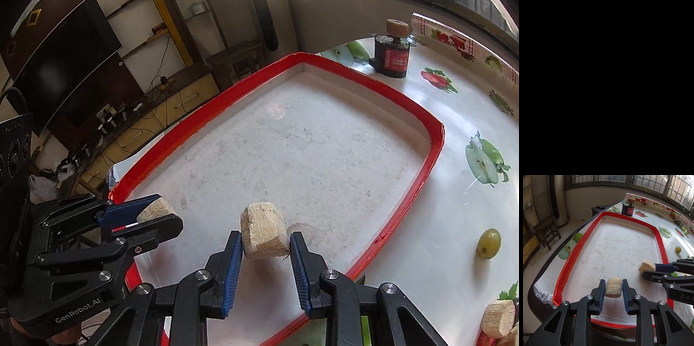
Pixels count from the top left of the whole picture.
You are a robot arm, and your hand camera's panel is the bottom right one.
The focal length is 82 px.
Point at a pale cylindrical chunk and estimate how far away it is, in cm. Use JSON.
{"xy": [613, 289], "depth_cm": 10.2}
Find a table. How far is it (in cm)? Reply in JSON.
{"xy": [667, 217], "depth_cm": 48.1}
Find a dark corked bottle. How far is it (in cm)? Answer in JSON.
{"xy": [628, 208], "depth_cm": 31.0}
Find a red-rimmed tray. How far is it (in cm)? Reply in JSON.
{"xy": [659, 235], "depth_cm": 23.1}
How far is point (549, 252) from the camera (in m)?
1.075
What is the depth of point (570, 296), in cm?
12.1
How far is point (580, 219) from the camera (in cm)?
168.8
